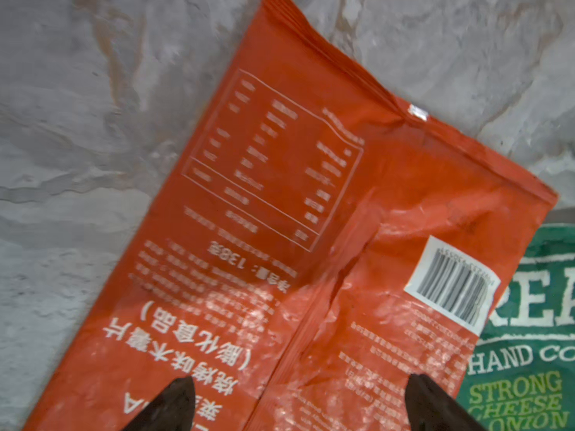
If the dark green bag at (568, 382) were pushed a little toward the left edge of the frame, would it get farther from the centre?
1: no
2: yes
1
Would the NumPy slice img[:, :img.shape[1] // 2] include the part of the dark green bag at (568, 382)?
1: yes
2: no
2
